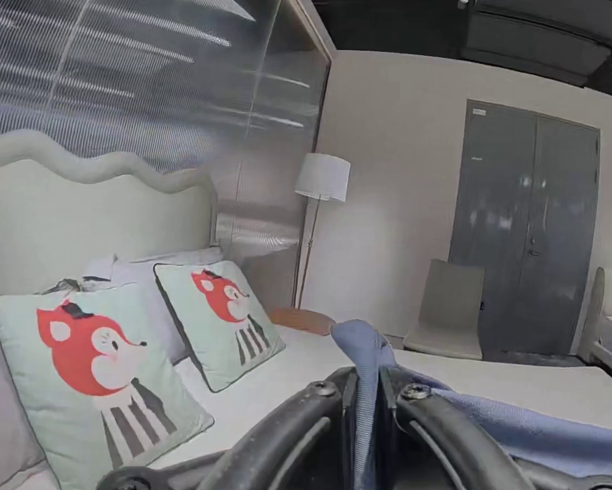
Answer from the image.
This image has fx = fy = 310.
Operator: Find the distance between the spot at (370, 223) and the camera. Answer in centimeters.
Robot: 278.4 centimeters
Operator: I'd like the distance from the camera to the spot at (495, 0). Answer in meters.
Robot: 1.498 meters
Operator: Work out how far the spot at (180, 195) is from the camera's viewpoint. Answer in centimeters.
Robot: 129.2 centimeters
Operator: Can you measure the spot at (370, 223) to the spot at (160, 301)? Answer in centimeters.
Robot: 216.6 centimeters
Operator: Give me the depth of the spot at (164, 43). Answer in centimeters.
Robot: 103.9 centimeters
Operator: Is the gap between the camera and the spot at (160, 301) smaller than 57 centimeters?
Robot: no
